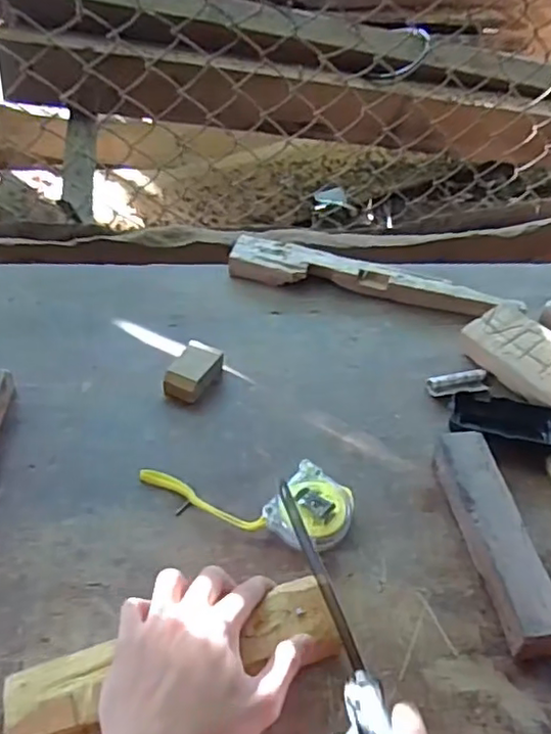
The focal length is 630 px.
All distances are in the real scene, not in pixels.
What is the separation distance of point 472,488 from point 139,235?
0.673 m

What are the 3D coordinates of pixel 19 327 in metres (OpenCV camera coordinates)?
(-0.279, -0.042, 0.703)

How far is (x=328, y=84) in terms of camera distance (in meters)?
0.907

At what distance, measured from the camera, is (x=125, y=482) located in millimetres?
563

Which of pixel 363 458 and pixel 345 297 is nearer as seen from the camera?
pixel 363 458

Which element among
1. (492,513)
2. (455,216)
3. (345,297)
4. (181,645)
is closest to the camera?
(181,645)

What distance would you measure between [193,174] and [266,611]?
1.856 m

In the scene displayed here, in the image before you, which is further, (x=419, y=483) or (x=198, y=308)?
(x=198, y=308)

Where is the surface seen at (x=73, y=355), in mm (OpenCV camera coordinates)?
(-214, -12, 678)

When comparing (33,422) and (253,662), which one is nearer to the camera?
(253,662)

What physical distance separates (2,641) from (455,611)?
34.2 centimetres

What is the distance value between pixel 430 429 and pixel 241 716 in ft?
1.145

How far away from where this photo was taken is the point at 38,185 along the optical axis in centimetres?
203.9

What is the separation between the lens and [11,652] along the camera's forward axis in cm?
45.0

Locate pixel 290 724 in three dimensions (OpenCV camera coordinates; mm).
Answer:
(11, 247, 426)

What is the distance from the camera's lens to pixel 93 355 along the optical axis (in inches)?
26.81

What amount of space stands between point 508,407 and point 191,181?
5.468 ft

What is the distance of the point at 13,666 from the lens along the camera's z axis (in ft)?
1.450

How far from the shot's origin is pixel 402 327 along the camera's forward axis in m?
0.738

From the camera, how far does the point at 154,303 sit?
2.467ft

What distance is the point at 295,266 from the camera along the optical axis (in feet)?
2.572

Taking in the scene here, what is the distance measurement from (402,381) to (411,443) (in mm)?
84

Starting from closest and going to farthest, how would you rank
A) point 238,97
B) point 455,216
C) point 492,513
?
1. point 492,513
2. point 238,97
3. point 455,216
